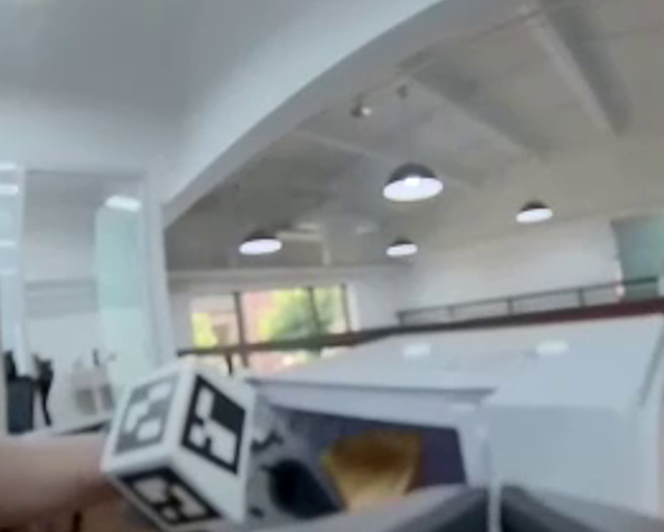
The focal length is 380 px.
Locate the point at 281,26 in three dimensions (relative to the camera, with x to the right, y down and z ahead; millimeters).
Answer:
(-352, -1282, 2040)

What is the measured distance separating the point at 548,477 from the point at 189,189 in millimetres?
3070

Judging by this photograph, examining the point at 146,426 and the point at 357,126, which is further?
the point at 357,126

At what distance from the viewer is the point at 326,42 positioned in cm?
168.7

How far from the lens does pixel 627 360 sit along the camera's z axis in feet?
0.675

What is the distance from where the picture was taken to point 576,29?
2890mm

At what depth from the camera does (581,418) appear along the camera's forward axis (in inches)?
5.91

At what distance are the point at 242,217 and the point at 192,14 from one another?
314.1 cm

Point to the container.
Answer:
(370, 464)

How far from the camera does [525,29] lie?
2.997m

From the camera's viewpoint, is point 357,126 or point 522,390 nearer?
point 522,390

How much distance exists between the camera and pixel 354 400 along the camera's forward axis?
0.326 metres

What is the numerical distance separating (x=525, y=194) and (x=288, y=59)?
14.503 feet

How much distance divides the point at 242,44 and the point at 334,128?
233.1 cm

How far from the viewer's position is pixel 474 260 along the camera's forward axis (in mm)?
5581

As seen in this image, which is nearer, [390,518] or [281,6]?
[390,518]

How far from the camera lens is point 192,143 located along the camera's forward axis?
2.875 metres

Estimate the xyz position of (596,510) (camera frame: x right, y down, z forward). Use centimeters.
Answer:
(6.0, 6.2, 6.7)
